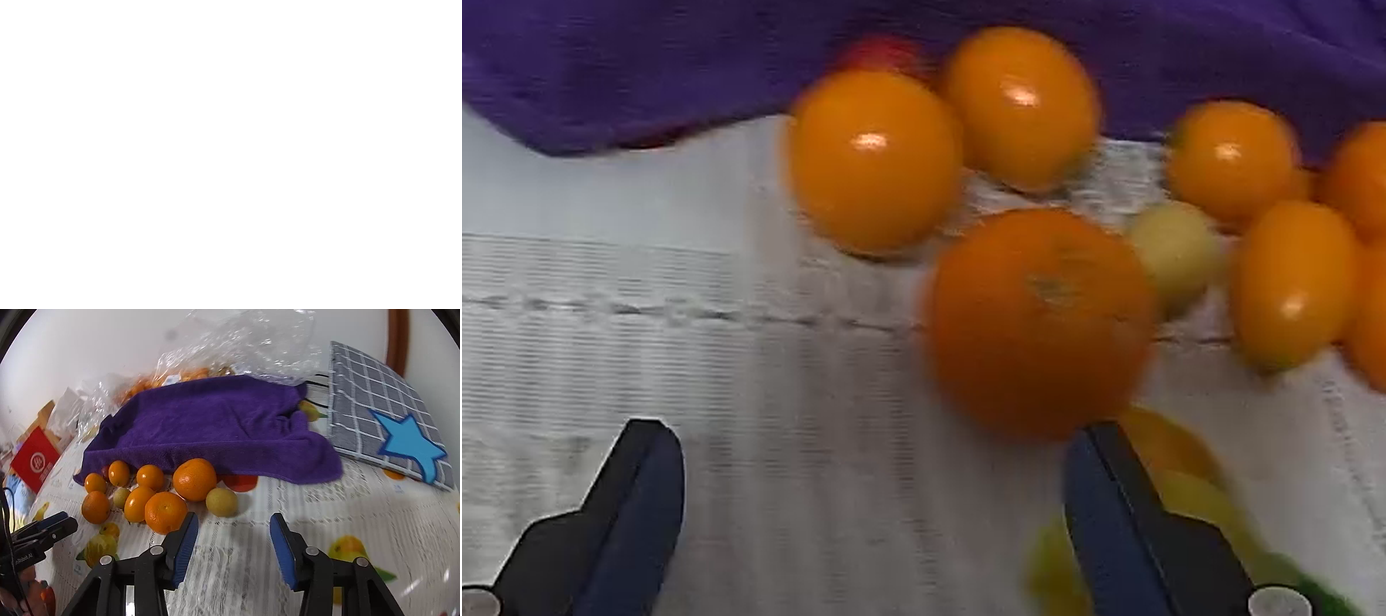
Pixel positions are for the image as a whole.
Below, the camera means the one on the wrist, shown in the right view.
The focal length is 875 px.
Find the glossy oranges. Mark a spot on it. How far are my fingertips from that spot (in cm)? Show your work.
Where the fingertips would meet: pixel (874, 445), depth ~ 13.1 cm
Glossy oranges: pixel (877, 163), depth ~ 14.8 cm
Forward = object depth - fingertip depth = 14.8 - 13.1 = 1.7 cm
Right of the fingertips ~ 0.0 cm
Down from the fingertips ~ -4.4 cm
Distance = sqrt(forward**2 + right**2 + down**2) = sqrt(1.7**2 + 0.0**2 + (-4.4)**2) = 4.7 cm
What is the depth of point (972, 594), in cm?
12.9
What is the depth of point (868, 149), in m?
0.148
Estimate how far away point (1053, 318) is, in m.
0.135
